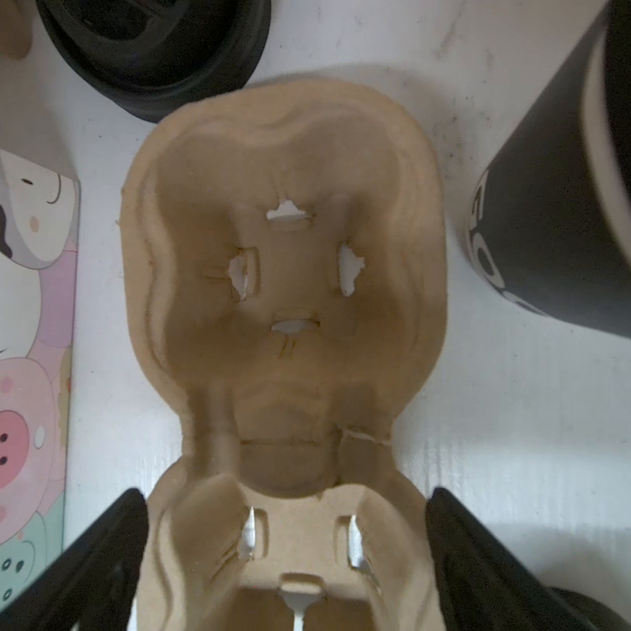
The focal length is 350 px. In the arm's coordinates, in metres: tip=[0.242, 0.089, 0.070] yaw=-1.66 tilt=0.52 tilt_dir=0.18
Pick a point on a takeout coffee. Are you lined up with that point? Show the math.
Takeout coffee: pixel (578, 234)
Going straight down, the gripper lands at: (290, 475)
Offset right in the picture ≈ 0.058 m
Offset up in the picture ≈ 0.061 m
Picture right, in the arm's axes = (cos(yaw), sin(yaw)) = (cos(-1.66), sin(-1.66)) = (-0.089, -0.996)
Picture up, in the arm's axes = (-sin(yaw), cos(yaw)) = (0.996, -0.089)
Move = offset right × picture right + offset up × picture up = 0.058 × (-0.089, -0.996) + 0.061 × (0.996, -0.089) = (0.056, -0.063) m
New position = tip + move = (0.242, 0.089) + (0.056, -0.063) = (0.298, 0.026) m
Length of the move = √(0.056² + (-0.063)²) = 0.084 m
Lined up (within 0.02 m)? 0.084 ≥ 0.02, so no
